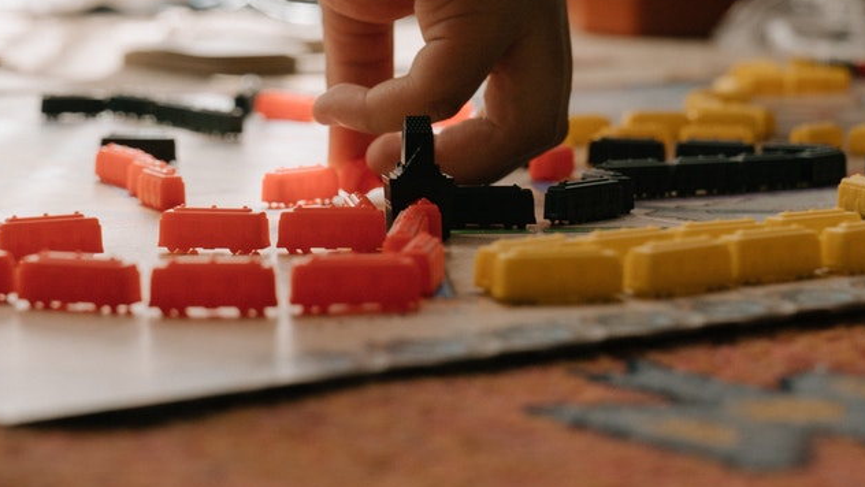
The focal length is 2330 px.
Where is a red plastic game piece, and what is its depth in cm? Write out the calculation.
Pixel: (359, 283)
Edge pixels: (292, 285), (424, 279)
Apparent size = √((424 - 292)² + (285 - 279)²) = 132 px
Physical size ≈ 2.2 cm
Depth = focal length · physical size / apparent size = 2330 · 2.2 / 132 = 38.8 cm
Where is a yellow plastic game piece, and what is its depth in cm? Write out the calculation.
Pixel: (556, 275)
Edge pixels: (493, 279), (622, 271)
Apparent size = √((622 - 493)² + (279 - 271)²) = 129 px
Physical size ≈ 2.1 cm
Depth = focal length · physical size / apparent size = 2330 · 2.1 / 129 = 37.9 cm
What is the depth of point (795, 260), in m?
0.406
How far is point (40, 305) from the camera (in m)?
0.383
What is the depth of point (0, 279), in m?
0.386
